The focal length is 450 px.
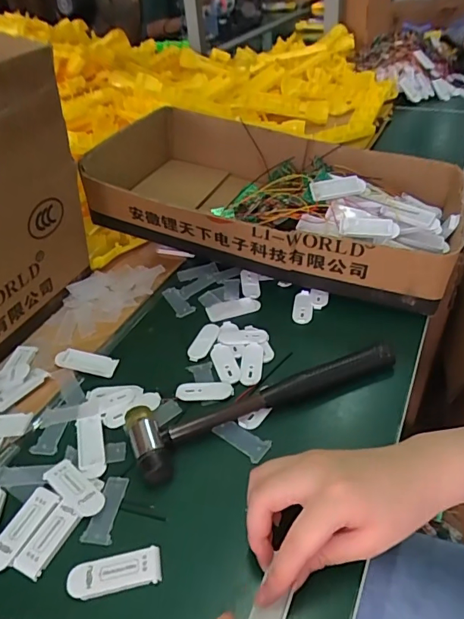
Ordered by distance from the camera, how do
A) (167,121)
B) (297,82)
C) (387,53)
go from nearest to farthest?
(167,121) → (297,82) → (387,53)

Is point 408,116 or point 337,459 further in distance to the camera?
point 408,116

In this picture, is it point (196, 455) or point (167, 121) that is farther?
point (167, 121)

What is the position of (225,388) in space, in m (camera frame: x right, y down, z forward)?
(-0.006, 0.070, 0.402)

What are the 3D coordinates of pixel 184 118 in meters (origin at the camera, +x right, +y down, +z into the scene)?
(-0.066, -0.265, 0.628)

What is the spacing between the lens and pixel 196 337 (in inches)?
17.78

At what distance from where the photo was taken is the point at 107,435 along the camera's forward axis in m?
0.374

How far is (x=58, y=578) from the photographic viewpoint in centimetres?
29.0

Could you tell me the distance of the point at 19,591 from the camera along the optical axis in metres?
0.285

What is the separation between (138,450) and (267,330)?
0.180 meters

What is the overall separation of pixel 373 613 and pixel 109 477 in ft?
0.886

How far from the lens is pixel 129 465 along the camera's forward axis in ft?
1.154

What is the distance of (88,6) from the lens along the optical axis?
1752 mm

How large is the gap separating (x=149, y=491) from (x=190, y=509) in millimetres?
34

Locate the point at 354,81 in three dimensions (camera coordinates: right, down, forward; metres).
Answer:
(0.257, -0.477, 0.945)

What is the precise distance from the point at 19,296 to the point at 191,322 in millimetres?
168

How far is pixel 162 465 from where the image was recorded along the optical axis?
0.326 metres

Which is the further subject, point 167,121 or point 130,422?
point 167,121

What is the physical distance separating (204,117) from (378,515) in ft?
1.772

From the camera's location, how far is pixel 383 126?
2.742 ft

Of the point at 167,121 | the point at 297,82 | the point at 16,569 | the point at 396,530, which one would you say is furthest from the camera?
the point at 297,82

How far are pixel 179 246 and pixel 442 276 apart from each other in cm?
28.2

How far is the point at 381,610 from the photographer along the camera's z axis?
0.404 meters
